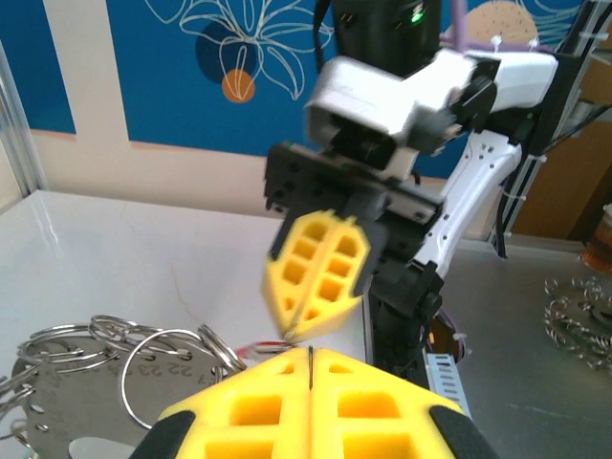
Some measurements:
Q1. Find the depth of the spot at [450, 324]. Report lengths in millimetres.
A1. It's 587 millimetres away.

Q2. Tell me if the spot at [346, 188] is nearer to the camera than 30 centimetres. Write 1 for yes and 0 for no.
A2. 1

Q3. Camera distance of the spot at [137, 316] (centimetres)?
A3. 55.5 centimetres.

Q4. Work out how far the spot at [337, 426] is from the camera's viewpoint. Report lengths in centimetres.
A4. Maybe 6.0 centimetres.

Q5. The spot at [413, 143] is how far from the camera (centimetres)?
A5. It's roughly 15.6 centimetres from the lens.

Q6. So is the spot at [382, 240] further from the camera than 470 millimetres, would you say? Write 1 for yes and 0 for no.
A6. 0

